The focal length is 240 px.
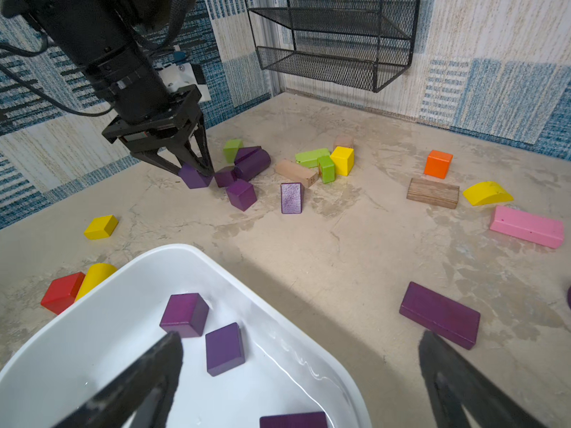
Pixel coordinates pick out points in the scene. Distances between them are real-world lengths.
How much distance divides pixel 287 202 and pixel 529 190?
323 millimetres

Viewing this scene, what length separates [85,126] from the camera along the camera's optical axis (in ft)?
1.697

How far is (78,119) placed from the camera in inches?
19.88

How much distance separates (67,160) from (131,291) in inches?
17.41

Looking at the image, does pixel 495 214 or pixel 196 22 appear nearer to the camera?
pixel 495 214

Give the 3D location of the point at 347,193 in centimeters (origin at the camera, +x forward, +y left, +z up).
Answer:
(35.4, -9.3, 2.9)

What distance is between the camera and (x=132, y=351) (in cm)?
24.7

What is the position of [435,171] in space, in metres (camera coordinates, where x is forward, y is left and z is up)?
(0.339, -0.221, 0.059)

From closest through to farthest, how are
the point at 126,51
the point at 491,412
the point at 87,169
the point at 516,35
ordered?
the point at 491,412 → the point at 126,51 → the point at 516,35 → the point at 87,169

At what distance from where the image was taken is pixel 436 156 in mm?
329

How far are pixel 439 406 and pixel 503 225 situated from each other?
0.873 ft

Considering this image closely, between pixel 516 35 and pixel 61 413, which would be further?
pixel 516 35

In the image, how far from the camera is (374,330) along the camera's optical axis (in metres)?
0.219

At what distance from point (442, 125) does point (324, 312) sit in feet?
1.452

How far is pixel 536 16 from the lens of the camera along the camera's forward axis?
0.311 meters

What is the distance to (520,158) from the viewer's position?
342mm

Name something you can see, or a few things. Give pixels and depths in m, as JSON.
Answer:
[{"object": "flat bar", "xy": [439, 315], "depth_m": 0.203}]

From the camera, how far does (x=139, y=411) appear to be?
84mm
